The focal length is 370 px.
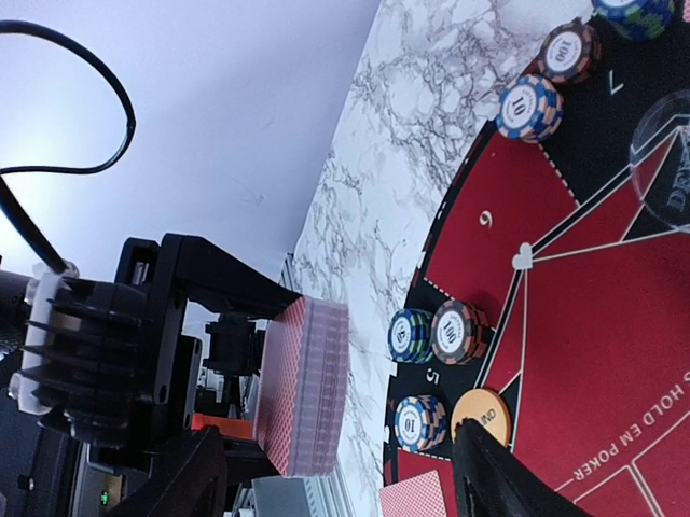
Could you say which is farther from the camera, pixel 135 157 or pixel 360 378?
pixel 135 157

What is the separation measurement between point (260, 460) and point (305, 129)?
21.68 inches

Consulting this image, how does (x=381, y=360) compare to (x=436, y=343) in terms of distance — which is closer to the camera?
(x=436, y=343)

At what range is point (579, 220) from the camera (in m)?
0.16

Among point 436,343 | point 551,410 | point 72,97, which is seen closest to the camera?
point 551,410

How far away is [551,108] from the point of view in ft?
0.56

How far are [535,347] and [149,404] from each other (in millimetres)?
186

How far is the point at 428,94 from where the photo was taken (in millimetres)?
320

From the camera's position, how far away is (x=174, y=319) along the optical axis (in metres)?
0.14

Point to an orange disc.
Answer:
(481, 415)

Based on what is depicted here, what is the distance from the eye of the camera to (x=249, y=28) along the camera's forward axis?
484 mm

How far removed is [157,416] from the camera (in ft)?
0.44

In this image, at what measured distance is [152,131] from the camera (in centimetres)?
54.3

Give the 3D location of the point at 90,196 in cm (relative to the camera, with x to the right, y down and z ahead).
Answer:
(-45.3, -10.9, 57.7)

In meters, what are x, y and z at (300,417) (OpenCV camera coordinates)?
(-0.011, 0.052, 0.111)

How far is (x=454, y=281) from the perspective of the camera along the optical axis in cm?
24.8

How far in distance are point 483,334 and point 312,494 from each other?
1.164 feet

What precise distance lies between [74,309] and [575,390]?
0.19 metres
